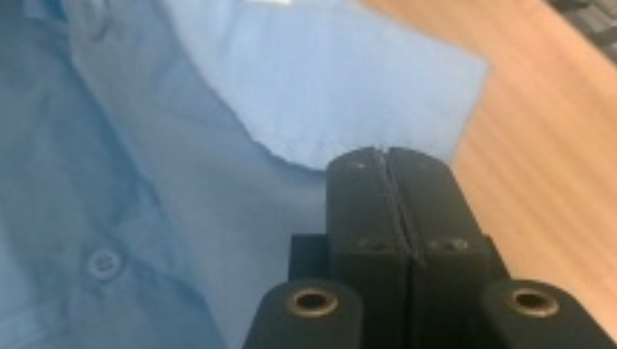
the surface at (552, 53) → the surface at (598, 59) length = 3.2 cm
the surface at (59, 304) ↔ the surface at (289, 310) distance = 16.7 cm
additional distance the surface at (598, 59) beyond the surface at (59, 304) = 16.2 cm
distance camera to the surface at (289, 310) = 7.2 cm
measured depth of the surface at (526, 90) = 34.2 cm
